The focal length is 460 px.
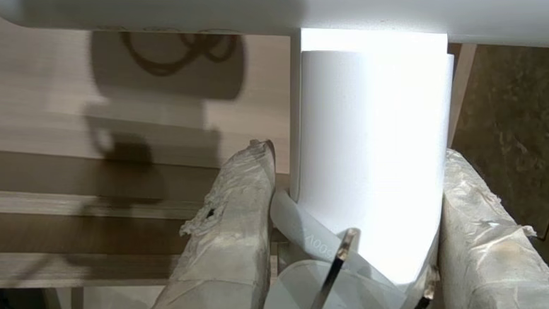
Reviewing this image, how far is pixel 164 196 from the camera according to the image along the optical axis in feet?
1.41

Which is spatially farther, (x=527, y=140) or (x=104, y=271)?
(x=527, y=140)

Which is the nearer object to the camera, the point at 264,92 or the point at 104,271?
the point at 104,271

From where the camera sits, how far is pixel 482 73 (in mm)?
581

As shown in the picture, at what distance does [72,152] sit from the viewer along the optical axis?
52.9 cm

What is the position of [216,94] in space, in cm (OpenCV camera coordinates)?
(-6.5, -6.9, 53.8)

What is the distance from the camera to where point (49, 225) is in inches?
14.51

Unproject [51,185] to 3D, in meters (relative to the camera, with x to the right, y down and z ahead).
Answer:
(-0.194, 0.028, 0.412)

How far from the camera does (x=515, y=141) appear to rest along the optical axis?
513 mm

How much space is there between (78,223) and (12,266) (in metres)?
0.07

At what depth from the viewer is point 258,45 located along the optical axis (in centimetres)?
53.2

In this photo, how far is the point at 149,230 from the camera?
1.271 ft

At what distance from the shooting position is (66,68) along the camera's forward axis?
1.698ft

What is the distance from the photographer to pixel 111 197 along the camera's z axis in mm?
406

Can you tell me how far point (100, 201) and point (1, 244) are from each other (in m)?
0.09

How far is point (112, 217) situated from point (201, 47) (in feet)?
0.73

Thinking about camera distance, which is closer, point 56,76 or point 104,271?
point 104,271

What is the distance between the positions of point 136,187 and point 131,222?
56 millimetres

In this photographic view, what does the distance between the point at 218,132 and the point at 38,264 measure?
265 millimetres

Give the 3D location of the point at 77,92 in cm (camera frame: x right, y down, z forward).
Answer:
(-21.4, -6.7, 52.3)

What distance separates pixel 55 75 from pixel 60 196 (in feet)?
0.60
